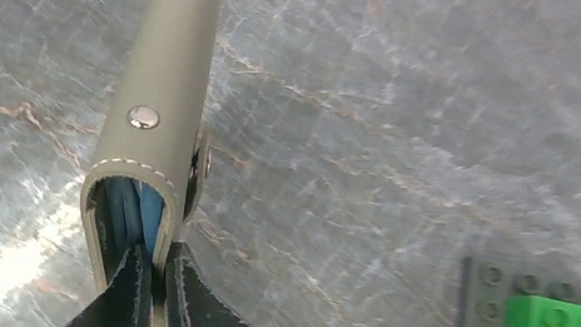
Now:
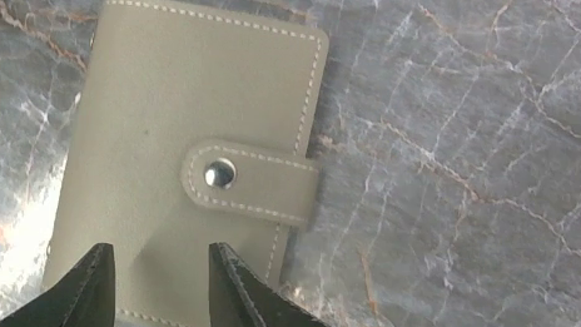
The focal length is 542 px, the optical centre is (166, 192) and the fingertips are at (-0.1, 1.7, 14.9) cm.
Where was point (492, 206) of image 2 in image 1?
[351, 326]
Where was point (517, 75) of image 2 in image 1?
[380, 237]
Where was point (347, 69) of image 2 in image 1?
[266, 208]
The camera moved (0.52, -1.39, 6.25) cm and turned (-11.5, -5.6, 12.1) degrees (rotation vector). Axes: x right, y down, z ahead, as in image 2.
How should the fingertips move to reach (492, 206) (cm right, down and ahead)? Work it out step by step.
Match in image 1: (351, 326)
Lens distortion: small
Corrected for the turn = (351, 326) rotated by (11.5, 5.6, -12.1) degrees = (421, 171)
Parallax in x = 421 - 492 = -71 px
Pixels from centre = 421 - 166 = 255 px
Depth = (focal length * move right - pixels from centre * move ahead) / parallax = (542 * 0.52 - 255 * 6.25) / (-71) = (281.84 - 1593.75) / (-71) = -1311.91 / (-71) = 18.5 cm
Right of the camera = (x - centre x) * depth / focal length = (492 - 166) * 18.5 / 542 = 11.1 cm
Down from the camera = (y - centre y) * depth / focal length = (206 - 192) * 18.5 / 542 = 0.5 cm
Offset = (right, down, depth) - fingertips = (11.1, 0.5, 18.5) - (-0.1, 1.7, 14.9) = (11.2, -1.2, 3.6) cm
Would the fingertips close on that exact spot? no
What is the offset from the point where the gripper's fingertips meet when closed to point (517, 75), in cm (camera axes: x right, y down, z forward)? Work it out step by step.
Match in image 1: (380, 237)
Lens distortion: small
Corrected for the turn = (380, 237) rotated by (11.5, 5.6, -12.1) degrees = (440, 73)
Parallax in x = 440 - 517 = -77 px
Pixels from centre = 440 - 166 = 274 px
Depth = (focal length * move right - pixels from centre * move ahead) / parallax = (542 * 0.52 - 274 * 6.25) / (-77) = (281.84 - 1712.5) / (-77) = -1430.66 / (-77) = 18.6 cm
Right of the camera ~ 12.2 cm
Down from the camera ~ -4.1 cm
Offset = (right, down, depth) - fingertips = (12.2, -4.1, 18.6) - (-0.1, 1.7, 14.9) = (12.3, -5.8, 3.7) cm
Would the fingertips close on that exact spot? no
